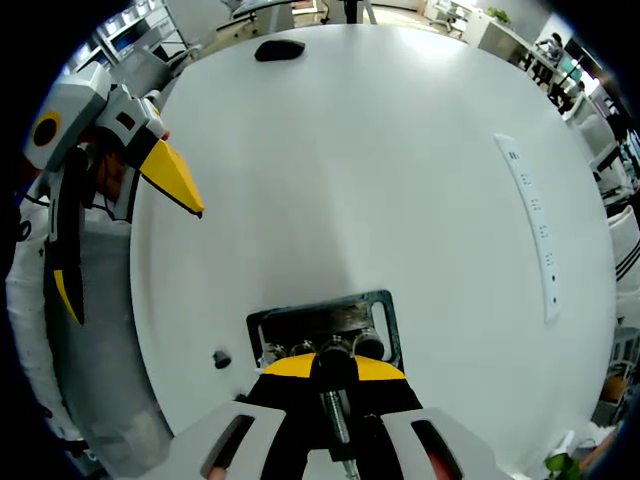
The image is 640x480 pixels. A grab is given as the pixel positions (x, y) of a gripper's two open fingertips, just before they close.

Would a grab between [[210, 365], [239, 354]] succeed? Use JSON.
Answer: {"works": true}

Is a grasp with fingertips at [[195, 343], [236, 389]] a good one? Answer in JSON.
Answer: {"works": false, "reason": "slips"}

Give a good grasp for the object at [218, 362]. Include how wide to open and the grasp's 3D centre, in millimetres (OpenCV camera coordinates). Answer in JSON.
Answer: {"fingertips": [[212, 341], [234, 374]], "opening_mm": 41, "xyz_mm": [-110, 105, 180]}

